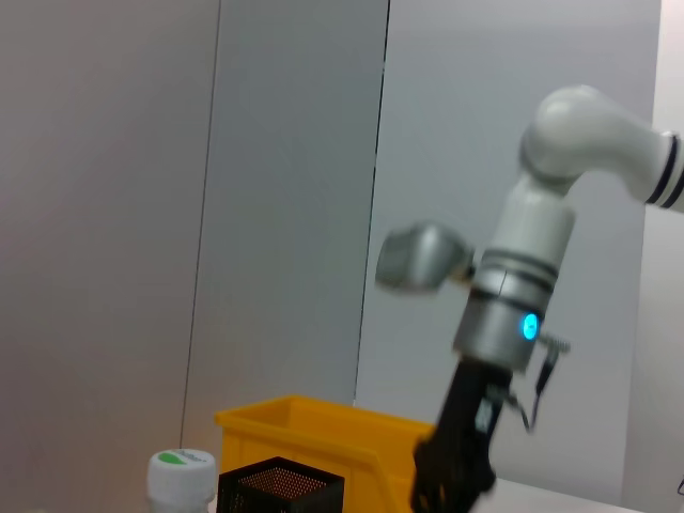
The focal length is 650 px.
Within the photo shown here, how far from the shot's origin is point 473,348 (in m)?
0.514

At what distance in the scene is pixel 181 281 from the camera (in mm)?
677

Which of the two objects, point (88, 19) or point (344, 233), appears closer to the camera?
point (88, 19)

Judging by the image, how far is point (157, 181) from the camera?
63.6cm

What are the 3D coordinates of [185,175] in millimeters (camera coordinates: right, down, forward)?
(-153, -86, 670)

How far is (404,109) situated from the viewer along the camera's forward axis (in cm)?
103.7

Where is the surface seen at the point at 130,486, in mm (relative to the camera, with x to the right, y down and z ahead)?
(-199, 223, 641)

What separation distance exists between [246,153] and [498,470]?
58.3cm

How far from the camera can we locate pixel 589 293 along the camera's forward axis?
91.6 cm

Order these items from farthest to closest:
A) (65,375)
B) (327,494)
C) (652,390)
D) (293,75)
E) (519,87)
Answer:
(652,390)
(519,87)
(293,75)
(65,375)
(327,494)

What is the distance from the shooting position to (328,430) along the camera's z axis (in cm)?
72.3

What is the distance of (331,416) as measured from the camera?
2.378 feet

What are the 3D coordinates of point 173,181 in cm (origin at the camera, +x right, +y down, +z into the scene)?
(-16.2, -7.8, 65.5)

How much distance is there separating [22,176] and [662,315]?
1515 millimetres

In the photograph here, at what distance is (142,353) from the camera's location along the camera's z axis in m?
0.639

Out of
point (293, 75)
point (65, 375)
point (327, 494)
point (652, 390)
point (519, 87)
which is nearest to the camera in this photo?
point (327, 494)

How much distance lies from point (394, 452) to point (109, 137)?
42.1cm

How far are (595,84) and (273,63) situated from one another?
46.2 cm

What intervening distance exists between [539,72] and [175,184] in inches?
22.80

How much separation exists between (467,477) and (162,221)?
0.369 meters

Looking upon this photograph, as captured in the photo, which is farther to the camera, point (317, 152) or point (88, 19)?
point (317, 152)

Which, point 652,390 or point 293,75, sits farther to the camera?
point 652,390

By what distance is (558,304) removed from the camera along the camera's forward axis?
3.054 ft
